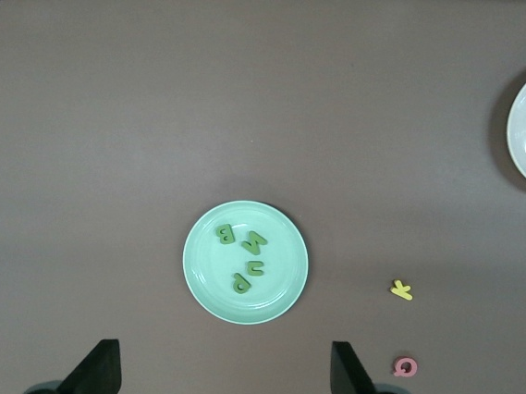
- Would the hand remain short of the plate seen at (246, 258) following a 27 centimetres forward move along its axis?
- Yes.
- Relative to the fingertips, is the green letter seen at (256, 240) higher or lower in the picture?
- The green letter seen at (256, 240) is higher in the picture.
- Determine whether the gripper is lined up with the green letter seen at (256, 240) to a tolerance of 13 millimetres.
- No.
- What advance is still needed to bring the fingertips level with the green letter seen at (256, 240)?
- 0.416 metres from the fingertips.
